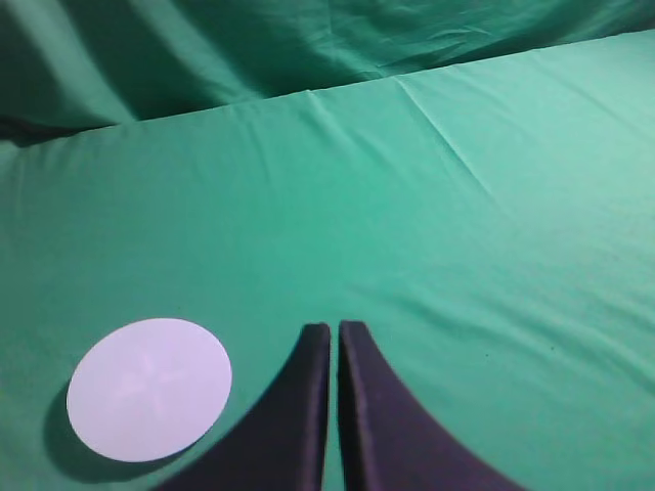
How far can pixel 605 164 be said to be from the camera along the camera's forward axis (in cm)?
56.9

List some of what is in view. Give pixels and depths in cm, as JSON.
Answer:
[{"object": "flat white round plate", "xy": [149, 388], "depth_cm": 38.5}]

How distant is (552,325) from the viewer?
0.419 m

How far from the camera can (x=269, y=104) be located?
69.6 cm

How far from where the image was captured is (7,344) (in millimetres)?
427

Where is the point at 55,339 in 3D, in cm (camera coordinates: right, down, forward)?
(-23.0, 9.4, 43.0)

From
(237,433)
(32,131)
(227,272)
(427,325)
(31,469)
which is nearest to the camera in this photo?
(237,433)

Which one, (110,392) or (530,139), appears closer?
(110,392)

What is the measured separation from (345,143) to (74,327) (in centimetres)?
35.8

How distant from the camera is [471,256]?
0.479 meters

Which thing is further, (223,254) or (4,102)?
(4,102)

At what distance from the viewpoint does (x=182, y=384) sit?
0.389 m

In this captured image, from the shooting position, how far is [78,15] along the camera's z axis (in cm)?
59.8

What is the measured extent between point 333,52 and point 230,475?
2.356 ft

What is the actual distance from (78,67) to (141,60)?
0.075m

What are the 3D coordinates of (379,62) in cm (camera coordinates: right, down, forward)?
(7.8, -25.0, 76.0)

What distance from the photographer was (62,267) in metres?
0.490

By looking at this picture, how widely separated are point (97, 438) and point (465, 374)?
0.889 feet
